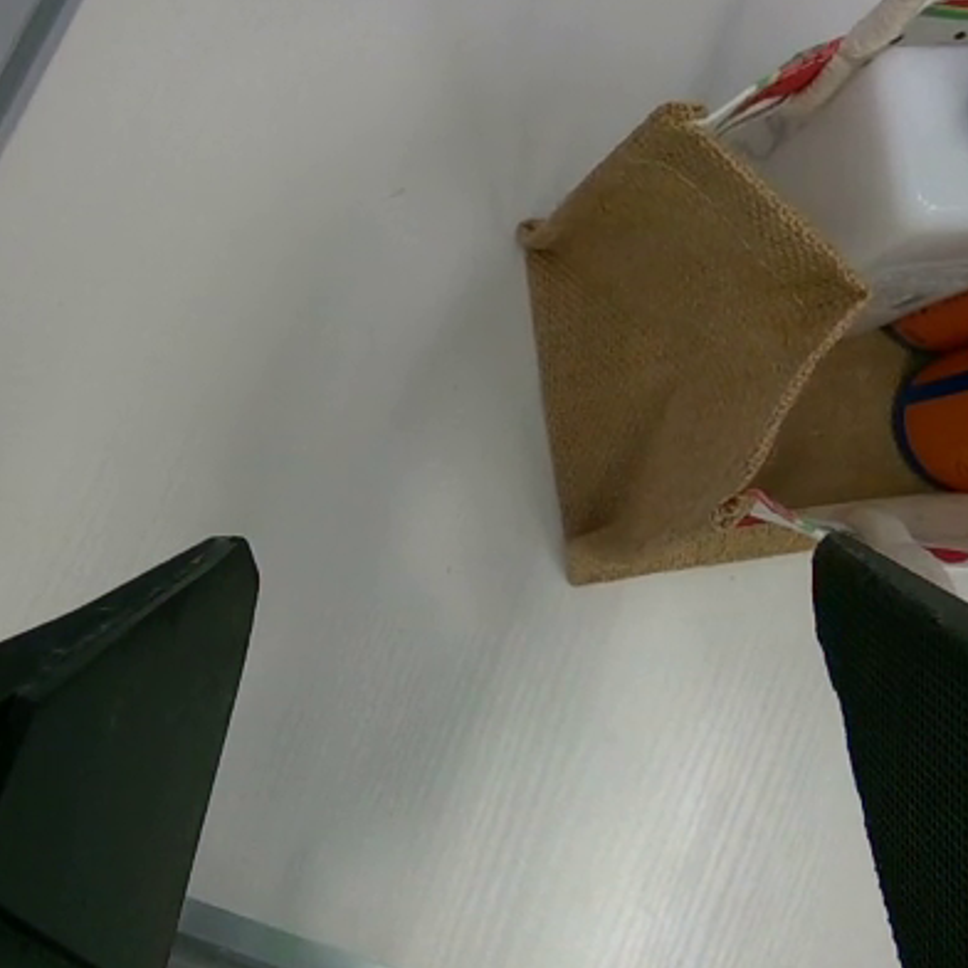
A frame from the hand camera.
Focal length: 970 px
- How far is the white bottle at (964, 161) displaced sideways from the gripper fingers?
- right: 0.101 meters
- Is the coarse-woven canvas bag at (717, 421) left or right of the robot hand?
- right
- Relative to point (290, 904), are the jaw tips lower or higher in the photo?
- higher
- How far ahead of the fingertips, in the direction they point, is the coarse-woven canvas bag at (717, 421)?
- roughly 0.097 meters
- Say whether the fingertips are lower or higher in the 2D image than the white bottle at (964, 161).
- lower
